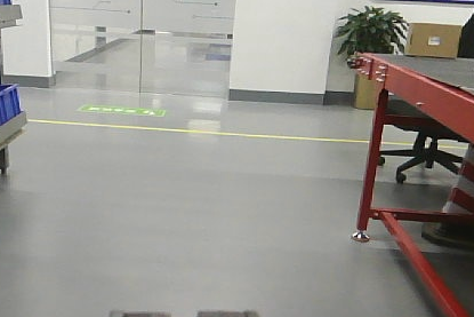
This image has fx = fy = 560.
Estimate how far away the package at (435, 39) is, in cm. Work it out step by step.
Physical size: about 24.0 cm
Edges: (408, 38), (458, 41)
Apparent size = sqrt((458 - 408)^2 + (41 - 38)^2) = 50 px
Depth = focal length * physical size / apparent size = 560 * 24.0 / 50 = 268.8 cm
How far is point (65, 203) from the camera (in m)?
2.662
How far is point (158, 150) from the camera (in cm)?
388.0
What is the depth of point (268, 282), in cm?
219.3
